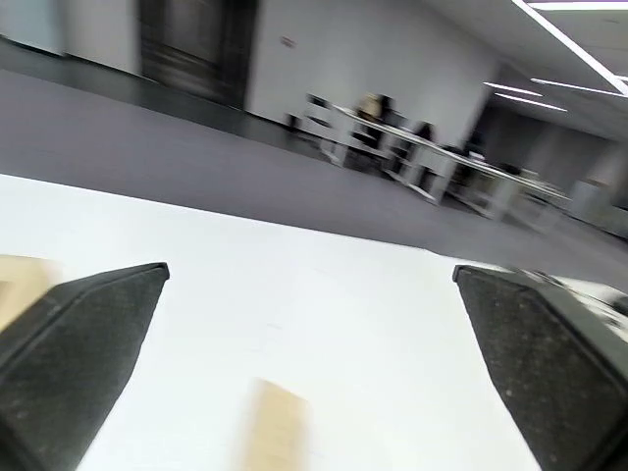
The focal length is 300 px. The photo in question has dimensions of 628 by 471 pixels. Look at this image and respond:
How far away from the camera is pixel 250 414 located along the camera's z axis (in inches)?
8.76

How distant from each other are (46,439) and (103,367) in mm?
18

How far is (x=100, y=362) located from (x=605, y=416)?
0.319ft

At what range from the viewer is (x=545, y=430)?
0.197 ft

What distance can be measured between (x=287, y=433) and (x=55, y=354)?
0.203m

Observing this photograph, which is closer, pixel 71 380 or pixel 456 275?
pixel 71 380

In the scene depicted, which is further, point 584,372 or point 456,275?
point 456,275

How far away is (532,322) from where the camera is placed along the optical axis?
6.4 centimetres

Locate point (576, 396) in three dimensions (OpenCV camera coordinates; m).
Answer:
(0.048, 0.026, 0.053)

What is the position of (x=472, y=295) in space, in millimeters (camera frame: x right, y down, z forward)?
(47, 13, 87)

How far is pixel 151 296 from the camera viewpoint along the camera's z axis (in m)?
0.087

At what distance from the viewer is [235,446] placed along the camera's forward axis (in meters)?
0.201

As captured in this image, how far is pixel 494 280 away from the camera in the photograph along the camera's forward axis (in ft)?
0.252

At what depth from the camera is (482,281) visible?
8.2 centimetres

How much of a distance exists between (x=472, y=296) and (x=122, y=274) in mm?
96

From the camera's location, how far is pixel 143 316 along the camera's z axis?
8.4 cm

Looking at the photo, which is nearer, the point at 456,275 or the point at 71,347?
the point at 71,347

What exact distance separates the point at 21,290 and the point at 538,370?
0.338 m

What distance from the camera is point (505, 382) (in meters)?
0.071

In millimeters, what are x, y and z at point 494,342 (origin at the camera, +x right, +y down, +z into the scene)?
(46, 23, 76)
